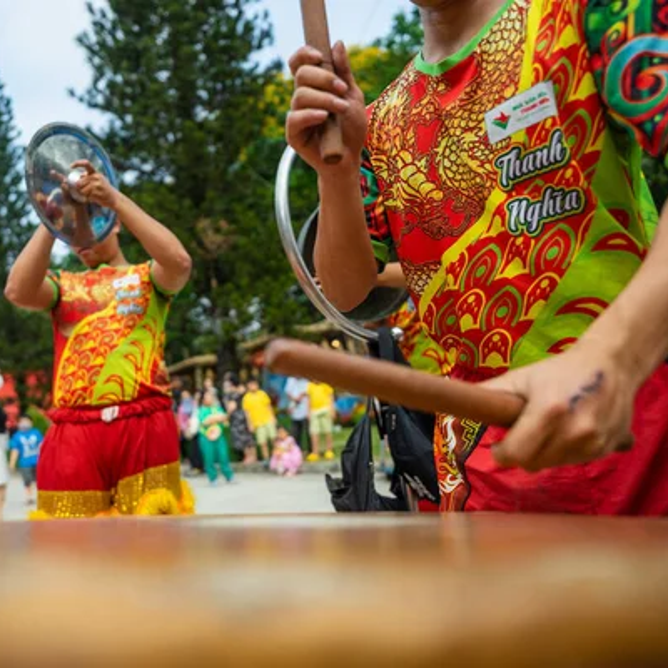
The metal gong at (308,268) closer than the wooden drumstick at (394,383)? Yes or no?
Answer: no
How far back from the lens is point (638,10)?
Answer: approximately 1.60 meters
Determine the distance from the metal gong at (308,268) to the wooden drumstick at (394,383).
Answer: approximately 0.93 meters
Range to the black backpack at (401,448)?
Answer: approximately 2.54 meters
